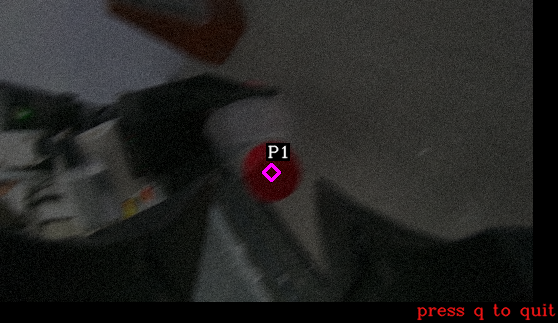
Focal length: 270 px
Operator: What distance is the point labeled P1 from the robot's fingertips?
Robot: 0.8 centimetres
